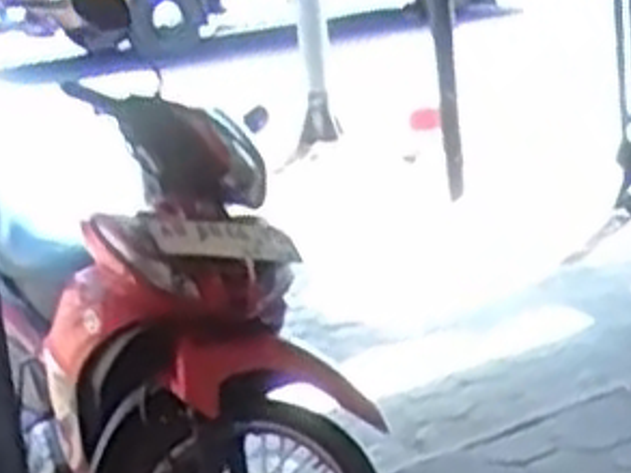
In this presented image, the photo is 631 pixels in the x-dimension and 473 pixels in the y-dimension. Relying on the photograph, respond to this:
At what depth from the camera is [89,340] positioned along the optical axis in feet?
7.867

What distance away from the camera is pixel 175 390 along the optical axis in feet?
8.009

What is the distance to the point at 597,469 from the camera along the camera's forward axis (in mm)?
2868

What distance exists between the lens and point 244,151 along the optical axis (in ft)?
7.915

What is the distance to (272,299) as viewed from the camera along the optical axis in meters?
2.373

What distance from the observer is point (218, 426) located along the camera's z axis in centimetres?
236.2

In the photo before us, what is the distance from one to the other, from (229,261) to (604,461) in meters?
1.075

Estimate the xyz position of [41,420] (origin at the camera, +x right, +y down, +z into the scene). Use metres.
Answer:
(-0.541, 0.366, 2.762)

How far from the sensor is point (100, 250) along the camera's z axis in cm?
236.8

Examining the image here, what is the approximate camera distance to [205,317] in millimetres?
2325

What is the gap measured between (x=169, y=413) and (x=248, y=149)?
0.488 meters

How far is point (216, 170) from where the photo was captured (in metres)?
2.351

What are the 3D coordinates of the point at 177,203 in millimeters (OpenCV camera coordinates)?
(-237, -56, 2417)

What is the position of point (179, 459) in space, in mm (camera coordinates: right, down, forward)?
(-231, 381, 2369)
